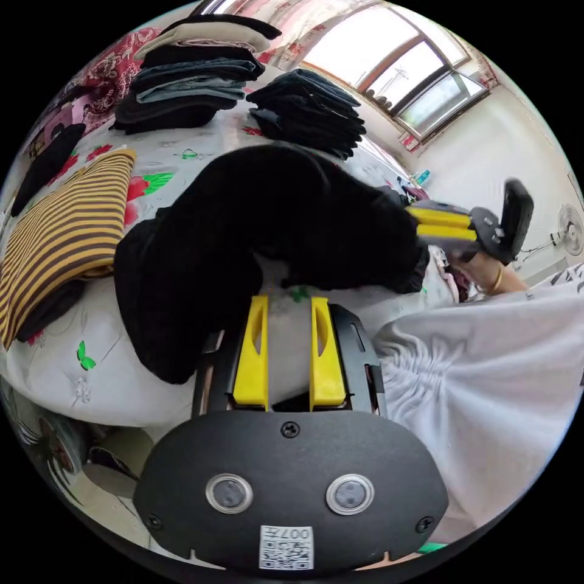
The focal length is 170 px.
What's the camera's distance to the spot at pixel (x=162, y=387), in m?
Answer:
Its depth is about 0.129 m.
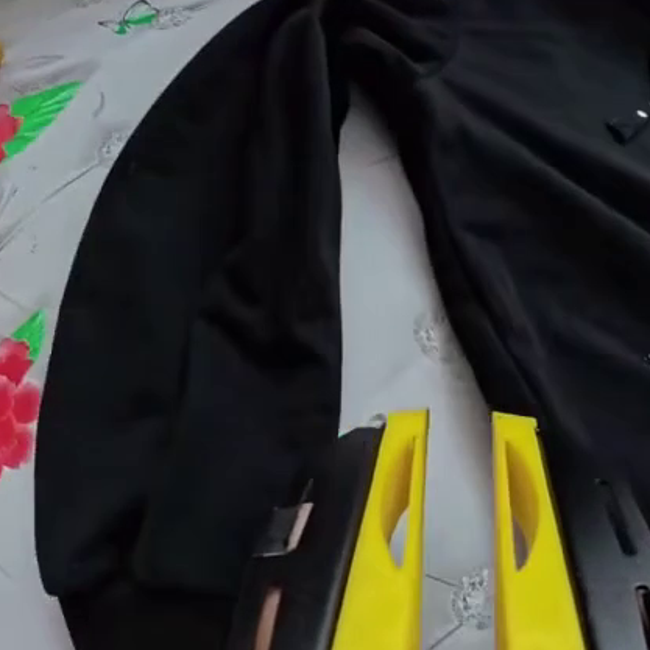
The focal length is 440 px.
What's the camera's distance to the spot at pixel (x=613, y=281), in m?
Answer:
Its depth is about 0.215 m.
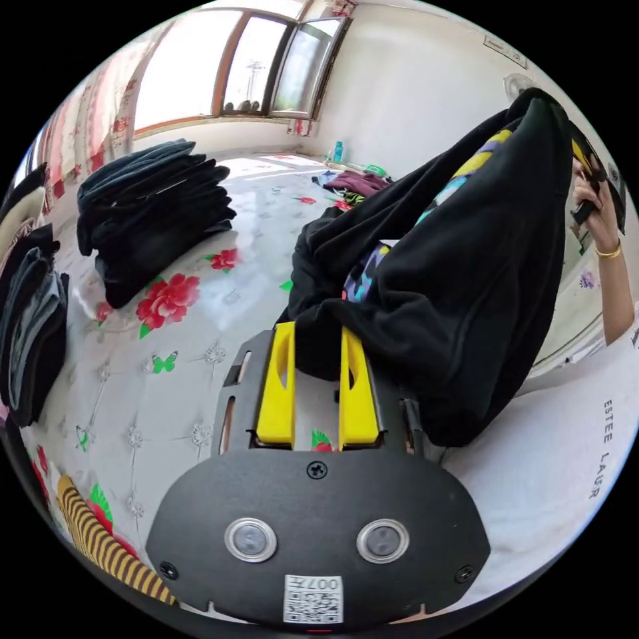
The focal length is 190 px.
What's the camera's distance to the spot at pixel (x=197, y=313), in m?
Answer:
Its depth is about 0.264 m.
